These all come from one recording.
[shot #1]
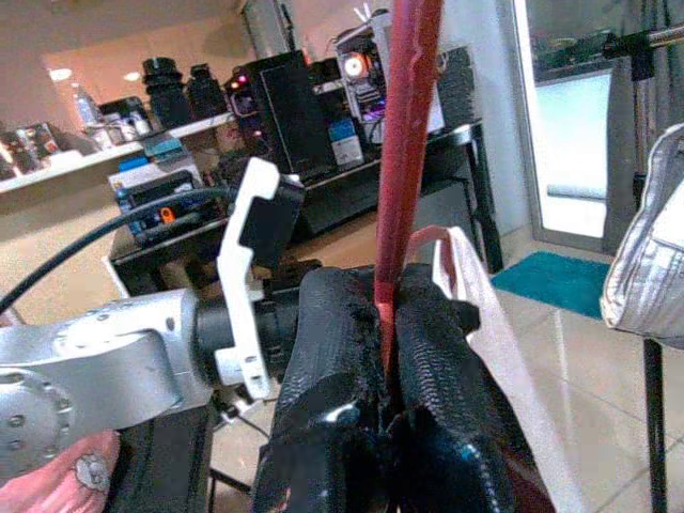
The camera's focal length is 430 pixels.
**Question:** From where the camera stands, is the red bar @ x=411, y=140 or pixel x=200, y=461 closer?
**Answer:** red bar @ x=411, y=140

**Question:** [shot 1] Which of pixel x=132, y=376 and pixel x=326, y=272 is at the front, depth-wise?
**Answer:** pixel x=326, y=272

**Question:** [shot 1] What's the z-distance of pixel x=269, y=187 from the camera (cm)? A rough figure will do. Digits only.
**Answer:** 19

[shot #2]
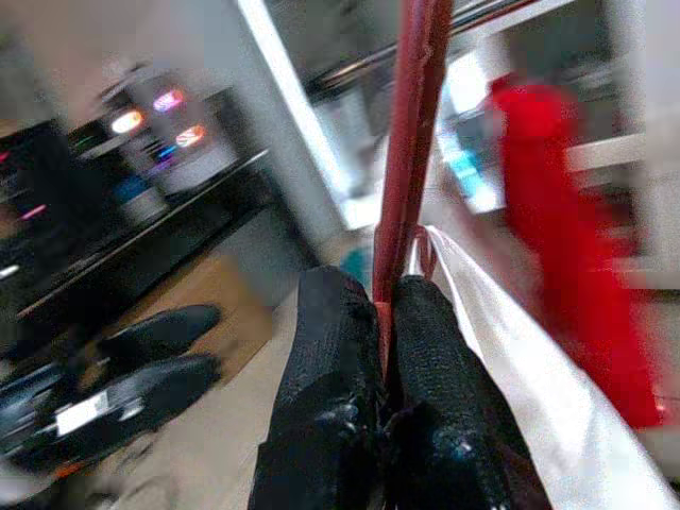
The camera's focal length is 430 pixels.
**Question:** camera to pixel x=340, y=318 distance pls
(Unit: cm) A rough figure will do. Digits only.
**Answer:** 7

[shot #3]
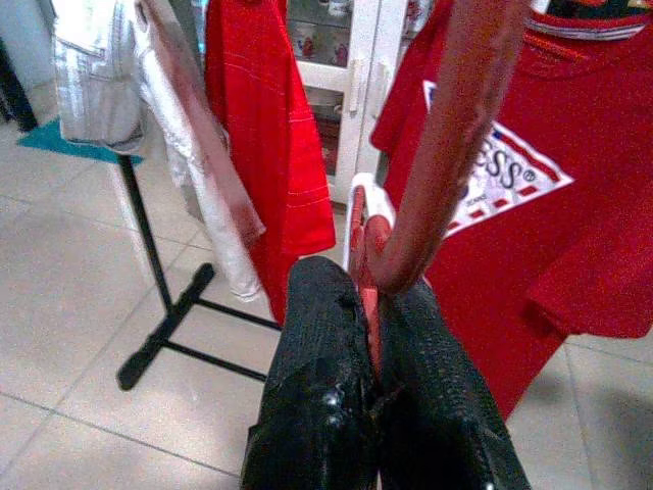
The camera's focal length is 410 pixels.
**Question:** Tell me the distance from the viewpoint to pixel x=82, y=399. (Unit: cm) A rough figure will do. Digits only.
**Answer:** 91

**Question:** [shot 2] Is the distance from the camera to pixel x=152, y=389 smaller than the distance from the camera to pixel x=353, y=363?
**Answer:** no

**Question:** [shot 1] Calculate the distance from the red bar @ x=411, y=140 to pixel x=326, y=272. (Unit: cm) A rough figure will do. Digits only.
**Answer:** 3

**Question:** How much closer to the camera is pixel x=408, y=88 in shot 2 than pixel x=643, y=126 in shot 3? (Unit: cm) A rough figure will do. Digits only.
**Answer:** 31

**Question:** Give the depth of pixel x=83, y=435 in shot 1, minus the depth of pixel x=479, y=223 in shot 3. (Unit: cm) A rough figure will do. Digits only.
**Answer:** -35

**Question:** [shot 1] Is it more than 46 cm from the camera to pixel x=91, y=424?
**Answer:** no

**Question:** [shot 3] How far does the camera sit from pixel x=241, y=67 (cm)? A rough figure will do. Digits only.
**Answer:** 49

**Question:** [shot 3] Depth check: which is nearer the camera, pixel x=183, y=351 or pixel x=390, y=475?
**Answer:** pixel x=390, y=475

